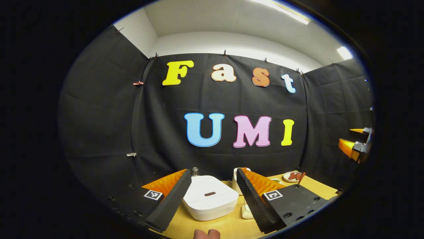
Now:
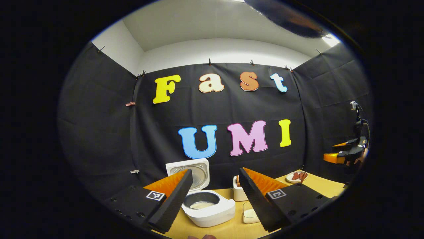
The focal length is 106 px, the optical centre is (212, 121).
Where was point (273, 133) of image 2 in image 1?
[276, 131]
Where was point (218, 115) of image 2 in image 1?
[227, 104]
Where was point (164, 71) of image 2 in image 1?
[178, 56]
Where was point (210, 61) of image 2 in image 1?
[225, 52]
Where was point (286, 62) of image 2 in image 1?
[298, 65]
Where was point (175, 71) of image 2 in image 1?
[189, 57]
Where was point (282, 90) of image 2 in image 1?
[291, 91]
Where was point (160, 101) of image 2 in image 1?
[169, 83]
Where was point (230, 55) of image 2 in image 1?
[246, 50]
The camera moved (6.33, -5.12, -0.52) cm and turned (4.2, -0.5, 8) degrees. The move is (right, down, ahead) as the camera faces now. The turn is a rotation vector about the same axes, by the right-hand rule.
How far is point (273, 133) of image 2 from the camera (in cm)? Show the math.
Same point in image 1: (276, 131)
Lens distortion: too large to triangulate
Depth: about 86.3 cm
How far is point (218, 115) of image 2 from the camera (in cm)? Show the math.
Same point in image 1: (227, 104)
Lens distortion: small
With the camera's turn undone = (227, 104) rotated by (-4.2, 0.5, -8) degrees = (226, 110)
Shift in x = 226 - 218 = 8 px, too small to triangulate
Depth: about 89.0 cm
